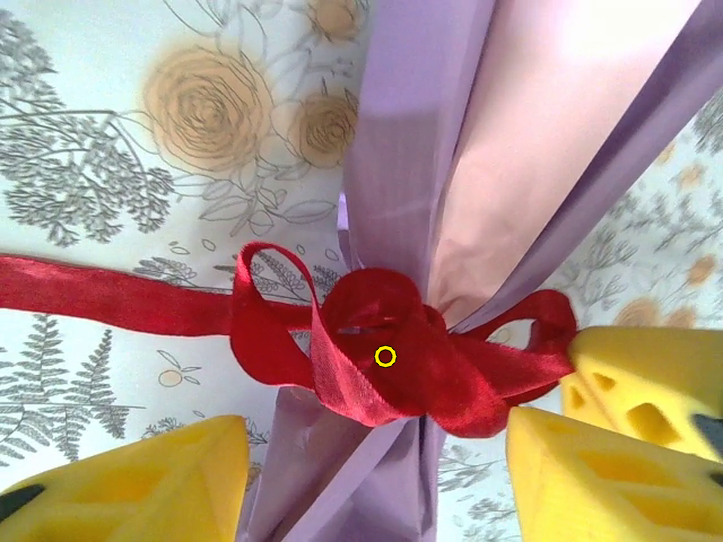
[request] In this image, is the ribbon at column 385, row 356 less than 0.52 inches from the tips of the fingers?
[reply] No.
